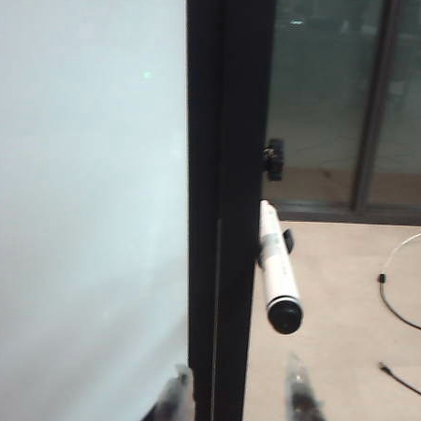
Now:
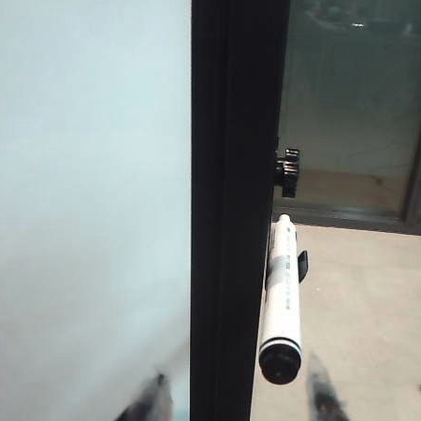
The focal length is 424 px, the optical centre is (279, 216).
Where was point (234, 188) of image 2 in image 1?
[230, 174]
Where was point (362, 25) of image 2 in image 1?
[301, 23]
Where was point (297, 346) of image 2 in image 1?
[297, 301]
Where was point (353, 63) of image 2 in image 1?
[296, 60]
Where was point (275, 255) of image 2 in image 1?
[264, 234]
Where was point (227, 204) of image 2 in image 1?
[224, 188]
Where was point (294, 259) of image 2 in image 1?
[280, 236]
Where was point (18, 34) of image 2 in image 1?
[26, 42]
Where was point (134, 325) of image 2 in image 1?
[135, 308]
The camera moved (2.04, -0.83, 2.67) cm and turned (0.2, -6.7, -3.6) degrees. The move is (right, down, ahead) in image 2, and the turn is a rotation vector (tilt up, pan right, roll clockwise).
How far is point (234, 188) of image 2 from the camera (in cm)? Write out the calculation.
Match in image 1: (230, 174)
Lens distortion: small
With the camera's turn undone = (230, 174) rotated by (-0.2, 6.7, 3.6) degrees = (282, 174)
Shift in x = 282 - 234 = 48 px
Pixels from centre = 282 - 279 = 3 px
Depth = (focal length * move right - pixels from centre * move ahead) / shift = (424 * 2.04 - 3 * 2.67) / 48 = (864.96 - 8.01) / 48 = 856.95 / 48 = 17.9 cm
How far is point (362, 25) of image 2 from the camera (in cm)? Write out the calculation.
Match in image 1: (301, 23)
Lens distortion: small
With the camera's turn undone = (301, 23) rotated by (-0.2, 6.7, 3.6) degrees = (363, 25)
Shift in x = 363 - 362 = 1 px, too small to triangulate
Depth by eye: about 163.1 cm
